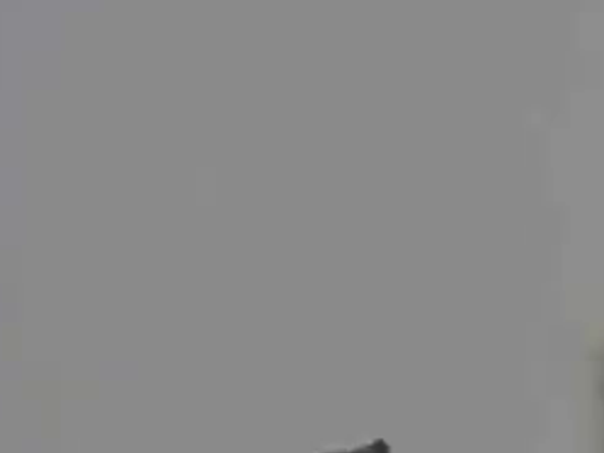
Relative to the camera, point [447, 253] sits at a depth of 513 millimeters.
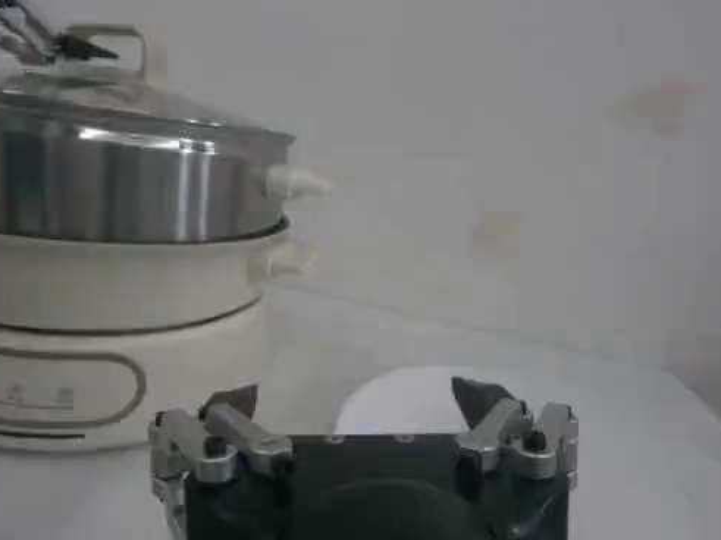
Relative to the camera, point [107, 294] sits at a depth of 277 millimeters.
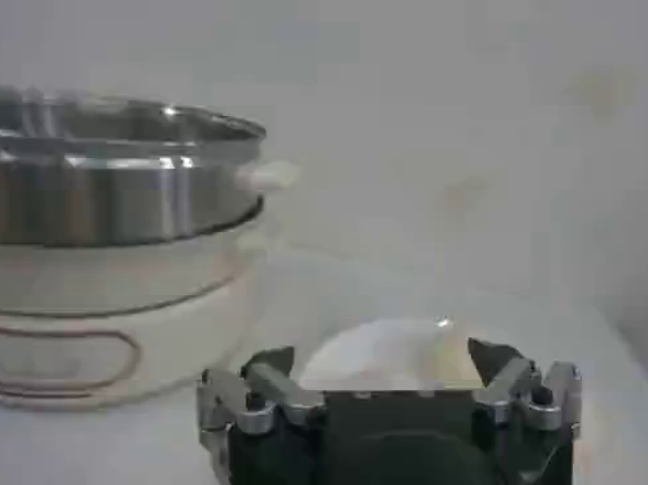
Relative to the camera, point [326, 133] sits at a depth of 667 millimeters.
